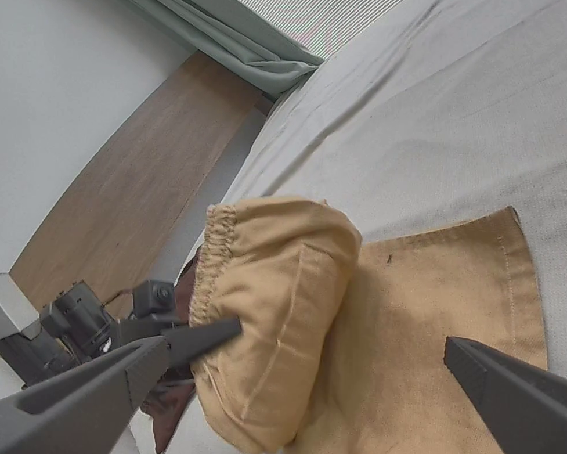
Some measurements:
Prompt: Check whether the distance from the camera to the spot at pixel (463, 151) is below 70 cm. (yes/no)
Response: Yes.

Prompt: Check whether the distance from the camera to the spot at pixel (333, 406) is below 12 cm. (yes/no)
Response: No.

Prompt: Check whether the distance from the camera to the spot at pixel (174, 40) is below 60 cm. (yes/no)
Response: No.

Prompt: Check whether the distance from the camera to the spot at pixel (330, 50) is below 270 cm. (yes/no)
Response: Yes.

Prompt: Check whether the distance from the camera to the spot at pixel (192, 22) is below 210 cm. (yes/no)
Response: Yes.

Prompt: Check whether the distance from the camera to the spot at pixel (61, 18) is below 200 cm. (yes/no)
Response: Yes.

